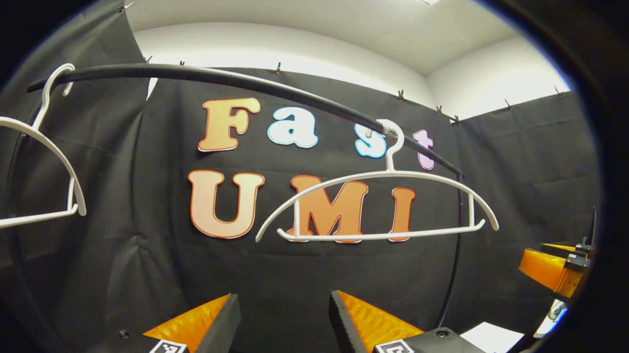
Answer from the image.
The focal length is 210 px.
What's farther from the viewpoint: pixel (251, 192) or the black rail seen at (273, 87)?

pixel (251, 192)

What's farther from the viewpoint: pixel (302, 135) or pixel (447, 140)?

pixel (447, 140)

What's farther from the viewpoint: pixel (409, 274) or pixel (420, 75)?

pixel (420, 75)

